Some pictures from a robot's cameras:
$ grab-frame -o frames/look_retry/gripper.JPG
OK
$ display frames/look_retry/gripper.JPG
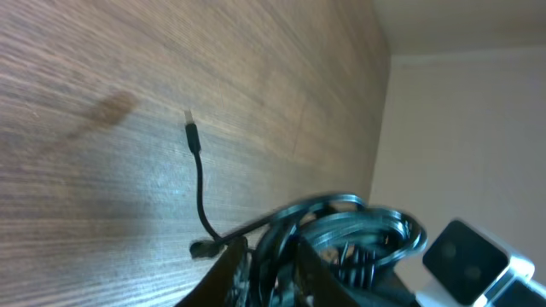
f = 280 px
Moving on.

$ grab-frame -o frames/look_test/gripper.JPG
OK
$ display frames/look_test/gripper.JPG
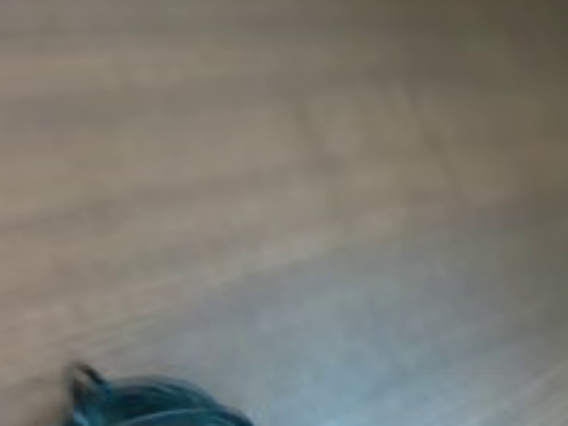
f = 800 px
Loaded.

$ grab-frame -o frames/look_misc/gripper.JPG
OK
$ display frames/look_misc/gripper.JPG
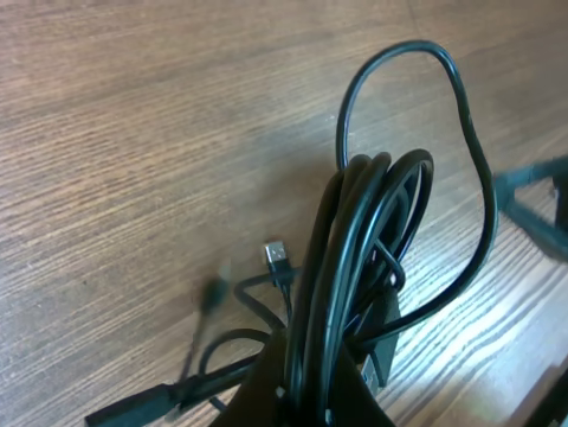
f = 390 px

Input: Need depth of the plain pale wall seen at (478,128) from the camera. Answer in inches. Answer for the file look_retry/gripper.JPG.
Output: 26.3 inches
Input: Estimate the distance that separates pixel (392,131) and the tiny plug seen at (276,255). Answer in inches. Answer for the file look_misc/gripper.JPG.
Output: 5.6 inches
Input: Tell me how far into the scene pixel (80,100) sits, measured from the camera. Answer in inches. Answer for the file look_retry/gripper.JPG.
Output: 6.7 inches
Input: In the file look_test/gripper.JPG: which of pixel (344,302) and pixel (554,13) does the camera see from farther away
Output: Pixel (554,13)
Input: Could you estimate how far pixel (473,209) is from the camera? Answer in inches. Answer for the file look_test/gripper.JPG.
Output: 20.4 inches
